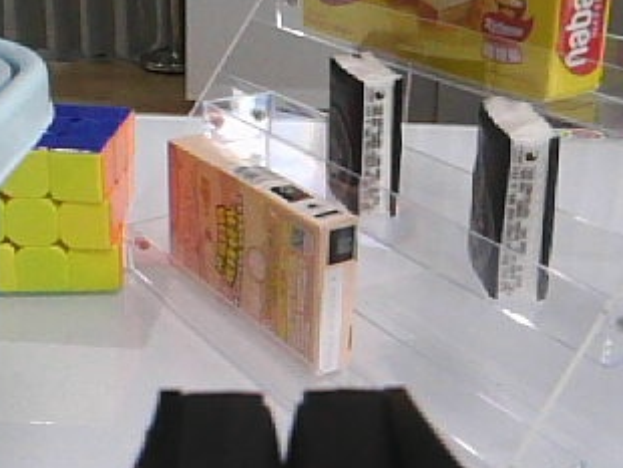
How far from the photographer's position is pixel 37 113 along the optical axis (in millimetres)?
320

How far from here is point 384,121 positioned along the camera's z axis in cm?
48.7

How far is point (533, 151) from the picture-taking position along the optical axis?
39.9 cm

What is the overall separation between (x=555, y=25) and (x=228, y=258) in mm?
212

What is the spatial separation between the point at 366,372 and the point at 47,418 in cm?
16.1

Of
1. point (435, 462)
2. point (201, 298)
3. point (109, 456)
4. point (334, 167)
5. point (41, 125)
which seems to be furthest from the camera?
point (201, 298)

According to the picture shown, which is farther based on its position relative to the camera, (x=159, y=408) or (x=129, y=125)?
(x=129, y=125)

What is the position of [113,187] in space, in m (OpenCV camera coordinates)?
(-0.114, -0.027, 0.566)

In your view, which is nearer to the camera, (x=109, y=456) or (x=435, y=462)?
(x=435, y=462)

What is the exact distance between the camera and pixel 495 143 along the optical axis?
41.3 cm

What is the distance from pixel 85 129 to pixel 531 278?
28.0 centimetres

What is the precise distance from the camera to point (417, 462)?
96mm

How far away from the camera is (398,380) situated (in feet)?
1.669

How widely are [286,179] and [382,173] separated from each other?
52 millimetres

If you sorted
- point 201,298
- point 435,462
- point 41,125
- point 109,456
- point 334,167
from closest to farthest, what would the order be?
point 435,462 < point 41,125 < point 109,456 < point 334,167 < point 201,298

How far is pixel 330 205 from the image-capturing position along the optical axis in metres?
0.488

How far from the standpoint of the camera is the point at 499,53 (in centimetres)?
47.4

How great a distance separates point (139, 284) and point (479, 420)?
0.730 ft

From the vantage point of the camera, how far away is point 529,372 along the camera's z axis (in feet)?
1.721

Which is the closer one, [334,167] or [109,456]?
[109,456]

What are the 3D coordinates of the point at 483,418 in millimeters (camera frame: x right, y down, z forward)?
(82, 88, 482)

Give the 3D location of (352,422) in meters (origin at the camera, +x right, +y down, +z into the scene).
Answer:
(0.004, 0.020, 0.106)

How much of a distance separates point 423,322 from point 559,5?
0.203 meters
